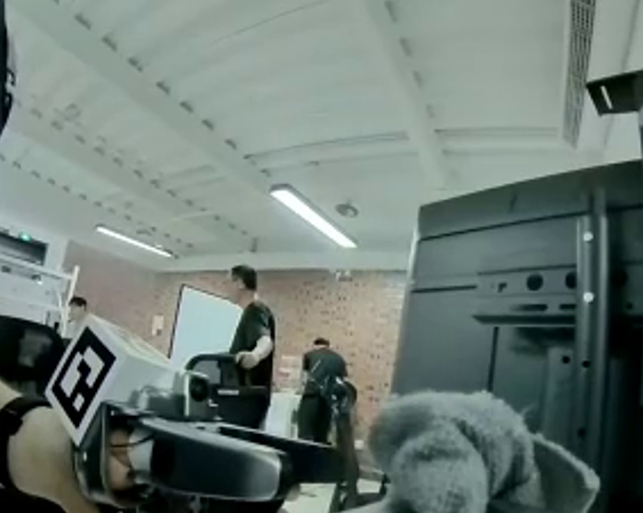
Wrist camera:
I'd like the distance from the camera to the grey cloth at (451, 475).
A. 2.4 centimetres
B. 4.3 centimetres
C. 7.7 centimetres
C.
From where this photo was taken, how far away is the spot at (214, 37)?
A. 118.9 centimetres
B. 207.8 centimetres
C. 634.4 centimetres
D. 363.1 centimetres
B.
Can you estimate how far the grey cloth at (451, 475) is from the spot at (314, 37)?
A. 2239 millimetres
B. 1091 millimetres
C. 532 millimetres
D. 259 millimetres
A.
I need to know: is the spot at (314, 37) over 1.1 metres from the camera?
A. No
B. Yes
B.
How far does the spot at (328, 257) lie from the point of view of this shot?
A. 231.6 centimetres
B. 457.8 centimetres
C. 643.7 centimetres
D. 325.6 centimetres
B.
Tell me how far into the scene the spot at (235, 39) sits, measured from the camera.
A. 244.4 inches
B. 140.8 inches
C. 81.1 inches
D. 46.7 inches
C.
